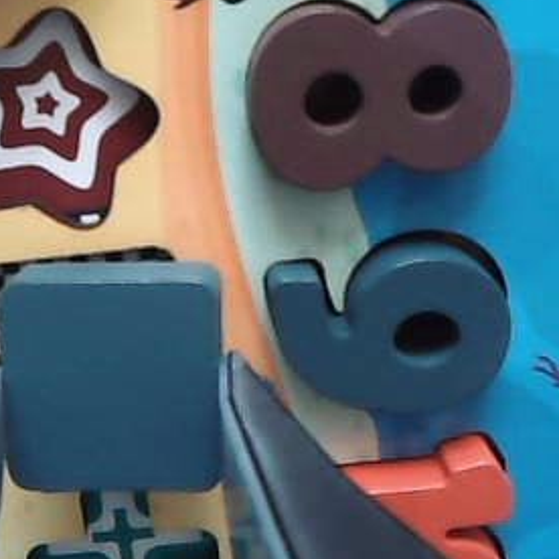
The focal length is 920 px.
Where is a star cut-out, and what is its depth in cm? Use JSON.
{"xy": [53, 161], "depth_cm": 15.7}
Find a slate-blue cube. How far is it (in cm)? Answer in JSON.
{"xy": [110, 347], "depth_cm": 11.7}
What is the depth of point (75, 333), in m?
0.117
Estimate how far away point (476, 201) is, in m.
0.153
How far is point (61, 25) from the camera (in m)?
0.150
